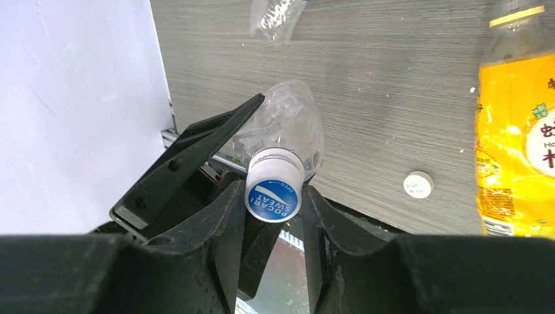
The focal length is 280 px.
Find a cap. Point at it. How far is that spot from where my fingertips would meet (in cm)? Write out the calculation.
Where the fingertips would meet: pixel (273, 190), depth ≈ 14.9 cm
Cap: pixel (276, 169), depth ≈ 13.8 cm
Ahead = object depth - fingertip depth = 13.8 - 14.9 = -1.1 cm
Right of the fingertips ≈ 0.2 cm
Down from the fingertips ≈ -1.1 cm
Straight-line distance = √(ahead² + right² + down²) = √((-1.1)² + 0.2² + (-1.1)²) = 1.6 cm
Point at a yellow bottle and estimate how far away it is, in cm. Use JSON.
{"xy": [515, 108], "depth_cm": 20.4}
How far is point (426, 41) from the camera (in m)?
0.27
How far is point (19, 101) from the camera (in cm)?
52.2
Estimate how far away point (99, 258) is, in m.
0.04
